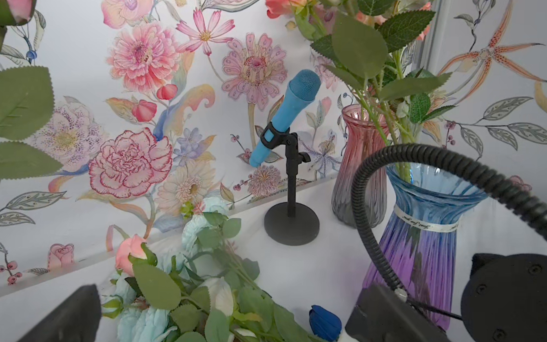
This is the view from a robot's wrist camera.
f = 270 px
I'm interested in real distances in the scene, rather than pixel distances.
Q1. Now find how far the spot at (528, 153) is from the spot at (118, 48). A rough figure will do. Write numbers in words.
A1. Thirty-three inches.

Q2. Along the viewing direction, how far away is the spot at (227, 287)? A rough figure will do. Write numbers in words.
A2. Fifteen inches.

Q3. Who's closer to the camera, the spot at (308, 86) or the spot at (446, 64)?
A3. The spot at (308, 86).

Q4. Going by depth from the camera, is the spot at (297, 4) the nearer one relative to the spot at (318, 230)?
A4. Yes.

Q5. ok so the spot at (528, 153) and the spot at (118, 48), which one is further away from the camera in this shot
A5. The spot at (528, 153).

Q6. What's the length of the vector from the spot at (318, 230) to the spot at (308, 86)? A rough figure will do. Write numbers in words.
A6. Eleven inches.

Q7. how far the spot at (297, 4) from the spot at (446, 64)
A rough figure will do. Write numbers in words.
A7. Twenty-four inches.

